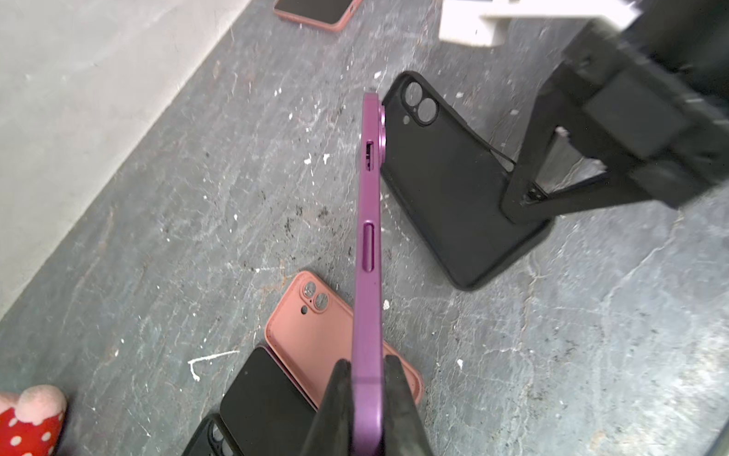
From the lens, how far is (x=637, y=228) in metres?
0.22

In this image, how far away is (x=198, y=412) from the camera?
1.064 ft

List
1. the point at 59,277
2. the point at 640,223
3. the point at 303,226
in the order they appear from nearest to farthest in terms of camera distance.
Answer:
the point at 640,223 < the point at 303,226 < the point at 59,277

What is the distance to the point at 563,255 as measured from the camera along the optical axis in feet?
0.76

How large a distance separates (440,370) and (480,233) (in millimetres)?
108

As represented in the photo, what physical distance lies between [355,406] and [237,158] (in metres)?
0.40

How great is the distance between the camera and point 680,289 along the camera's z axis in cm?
20.1

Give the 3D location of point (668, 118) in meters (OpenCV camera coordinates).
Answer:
(0.100, -0.034, 0.098)

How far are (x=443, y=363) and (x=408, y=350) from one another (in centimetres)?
2.9

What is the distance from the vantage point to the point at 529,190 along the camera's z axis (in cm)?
18.0

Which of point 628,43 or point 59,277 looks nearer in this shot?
point 628,43

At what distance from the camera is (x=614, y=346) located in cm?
20.7

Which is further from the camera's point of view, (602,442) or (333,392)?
(602,442)

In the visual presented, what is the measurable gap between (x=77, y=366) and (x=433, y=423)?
46.5 centimetres

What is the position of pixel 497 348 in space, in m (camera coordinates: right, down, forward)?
(0.099, 0.082, 0.234)

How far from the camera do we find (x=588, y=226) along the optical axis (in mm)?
231

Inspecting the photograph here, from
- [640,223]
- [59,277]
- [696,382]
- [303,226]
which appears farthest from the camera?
[59,277]

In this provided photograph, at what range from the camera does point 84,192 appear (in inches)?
20.86

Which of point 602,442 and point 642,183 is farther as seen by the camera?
point 602,442

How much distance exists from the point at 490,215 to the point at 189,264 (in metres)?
0.36

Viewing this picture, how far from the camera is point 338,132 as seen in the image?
0.35 m

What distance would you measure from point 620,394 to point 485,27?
0.22 meters

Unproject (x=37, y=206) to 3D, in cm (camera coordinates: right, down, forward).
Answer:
(-52.5, -3.4, 50.0)
